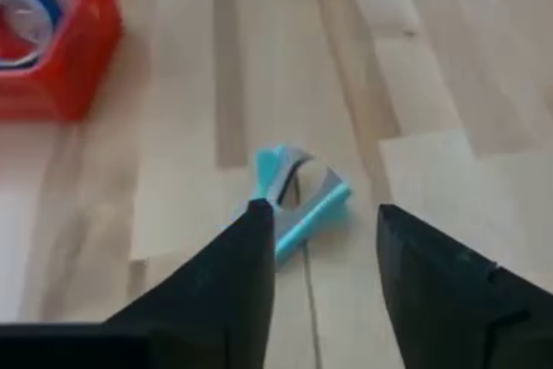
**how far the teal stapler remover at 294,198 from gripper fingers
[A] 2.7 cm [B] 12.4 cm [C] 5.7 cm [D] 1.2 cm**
[B] 12.4 cm

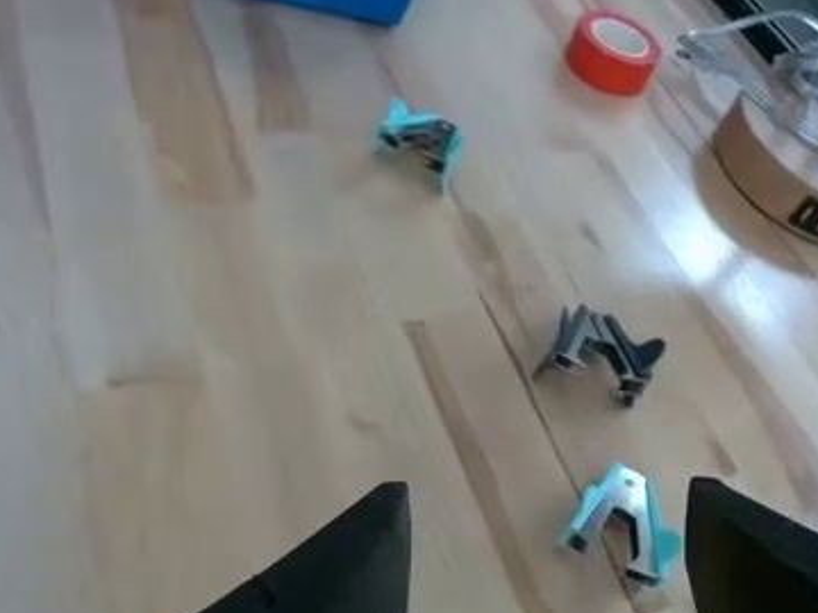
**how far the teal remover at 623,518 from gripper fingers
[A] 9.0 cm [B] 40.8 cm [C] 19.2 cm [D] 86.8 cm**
[C] 19.2 cm

